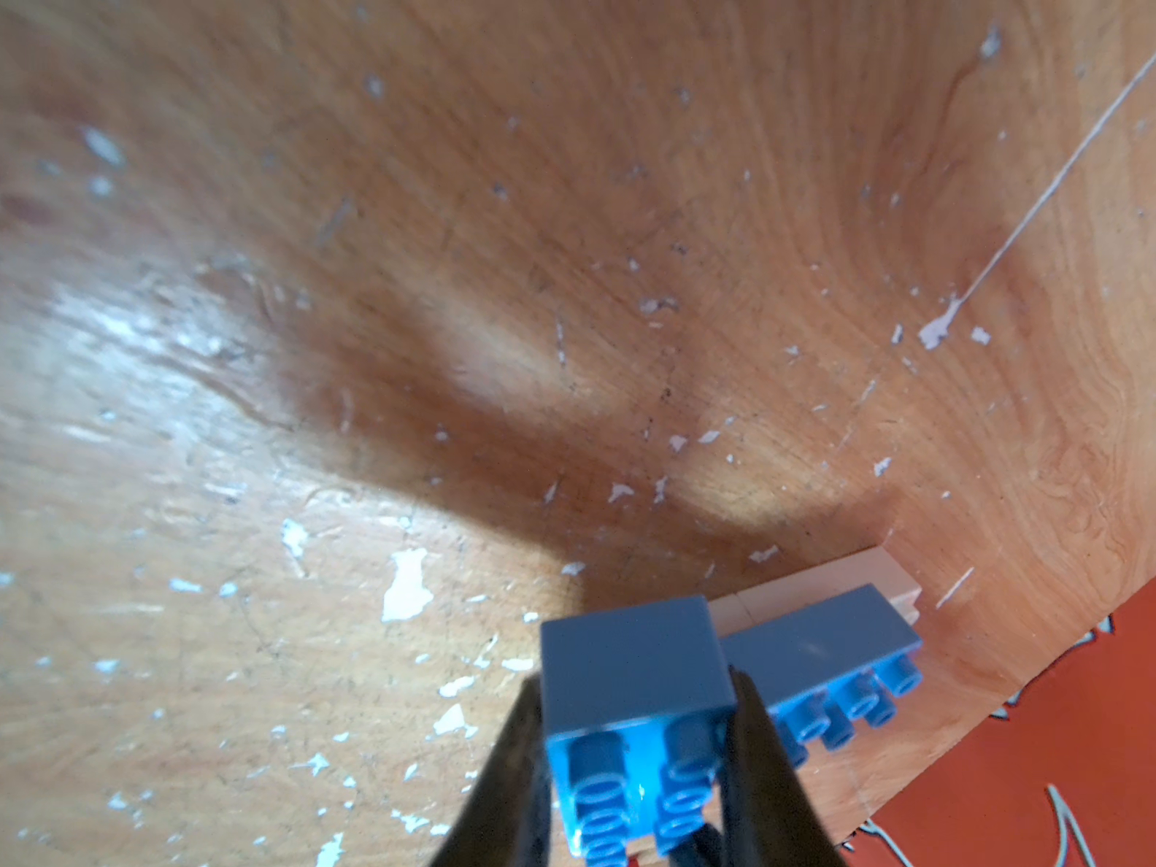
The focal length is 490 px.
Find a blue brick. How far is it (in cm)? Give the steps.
Position in the image: (638, 688)
Edges: (548, 753), (725, 721)
Span in the image = sqrt((725 - 548)**2 + (753 - 721)**2) = 180 px
Actual span ~ 3.0 cm
Depth = focal length * actual span / span in the image = 490 * 3.0 / 180 = 8.2 cm
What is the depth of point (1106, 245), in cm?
13.7
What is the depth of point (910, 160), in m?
0.10
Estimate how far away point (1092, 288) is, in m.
0.15
